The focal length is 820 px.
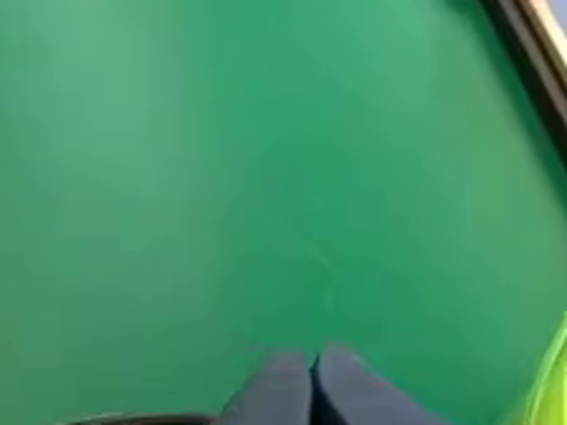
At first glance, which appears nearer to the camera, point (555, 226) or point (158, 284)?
point (158, 284)

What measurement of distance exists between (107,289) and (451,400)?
169 millimetres

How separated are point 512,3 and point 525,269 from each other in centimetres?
16.8

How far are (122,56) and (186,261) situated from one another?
0.414 ft

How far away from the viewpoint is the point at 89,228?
0.392 m

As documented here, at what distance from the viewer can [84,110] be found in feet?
1.392

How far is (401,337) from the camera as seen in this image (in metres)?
0.395

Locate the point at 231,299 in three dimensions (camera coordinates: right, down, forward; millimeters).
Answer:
(-25, 42, 388)

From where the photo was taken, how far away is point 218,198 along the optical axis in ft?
1.358

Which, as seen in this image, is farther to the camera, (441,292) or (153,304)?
(441,292)

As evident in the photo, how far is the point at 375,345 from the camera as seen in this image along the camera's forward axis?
15.42 inches

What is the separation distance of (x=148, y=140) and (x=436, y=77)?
0.560ft

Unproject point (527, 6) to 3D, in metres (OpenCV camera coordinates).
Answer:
(0.143, -0.121, 0.496)

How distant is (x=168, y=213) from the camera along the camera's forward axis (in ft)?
1.328

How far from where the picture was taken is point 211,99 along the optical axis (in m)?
0.442

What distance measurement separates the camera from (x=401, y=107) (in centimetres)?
46.2

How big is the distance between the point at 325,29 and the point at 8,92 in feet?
0.596

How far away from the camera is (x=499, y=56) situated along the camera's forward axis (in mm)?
493

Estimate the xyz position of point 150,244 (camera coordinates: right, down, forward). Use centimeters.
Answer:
(-6.5, 1.6, 39.5)

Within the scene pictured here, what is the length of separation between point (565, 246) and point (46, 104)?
28.0 centimetres
